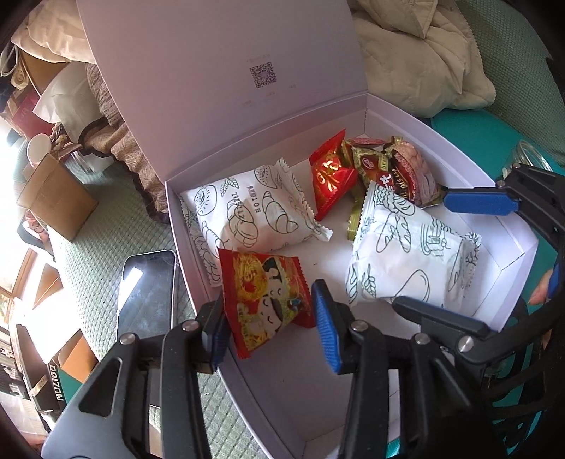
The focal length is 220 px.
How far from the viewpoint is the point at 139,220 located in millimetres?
214

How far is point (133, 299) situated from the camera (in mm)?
160

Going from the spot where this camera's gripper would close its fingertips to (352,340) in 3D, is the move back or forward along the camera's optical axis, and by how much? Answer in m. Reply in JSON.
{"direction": "back", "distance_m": 0.059}

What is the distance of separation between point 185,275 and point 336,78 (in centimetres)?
20.4

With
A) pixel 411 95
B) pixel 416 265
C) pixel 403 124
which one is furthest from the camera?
pixel 411 95

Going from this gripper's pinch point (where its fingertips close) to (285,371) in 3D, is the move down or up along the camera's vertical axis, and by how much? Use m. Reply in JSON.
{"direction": "down", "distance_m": 0.061}

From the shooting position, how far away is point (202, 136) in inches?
6.00

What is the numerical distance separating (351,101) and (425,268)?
172 mm

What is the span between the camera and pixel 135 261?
18.1 cm

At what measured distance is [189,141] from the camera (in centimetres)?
15.0

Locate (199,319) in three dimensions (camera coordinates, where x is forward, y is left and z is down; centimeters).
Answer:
(8.5, 3.3, 4.0)

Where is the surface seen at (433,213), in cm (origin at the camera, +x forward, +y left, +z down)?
(15.7, -14.1, -1.2)

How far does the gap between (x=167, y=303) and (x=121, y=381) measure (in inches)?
4.77

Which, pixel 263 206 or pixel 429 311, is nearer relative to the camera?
pixel 429 311

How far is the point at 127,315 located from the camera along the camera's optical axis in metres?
0.15

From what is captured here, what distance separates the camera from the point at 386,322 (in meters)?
0.13

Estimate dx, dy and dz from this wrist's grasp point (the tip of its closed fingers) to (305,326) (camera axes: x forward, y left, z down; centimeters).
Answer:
(0.2, -2.0, 3.2)

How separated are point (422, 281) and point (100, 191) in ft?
1.37

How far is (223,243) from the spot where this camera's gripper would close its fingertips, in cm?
4.1

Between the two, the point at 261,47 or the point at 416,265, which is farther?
the point at 261,47

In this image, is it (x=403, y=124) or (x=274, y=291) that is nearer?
(x=274, y=291)

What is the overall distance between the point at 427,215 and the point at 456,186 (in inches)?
2.81

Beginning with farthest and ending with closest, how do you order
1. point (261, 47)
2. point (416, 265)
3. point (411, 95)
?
1. point (411, 95)
2. point (261, 47)
3. point (416, 265)

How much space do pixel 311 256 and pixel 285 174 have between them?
7.2 centimetres

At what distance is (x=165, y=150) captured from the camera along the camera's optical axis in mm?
146

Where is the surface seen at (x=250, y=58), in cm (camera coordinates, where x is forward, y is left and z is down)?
(12.8, 1.9, -12.8)

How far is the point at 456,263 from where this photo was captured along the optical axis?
8.8 centimetres
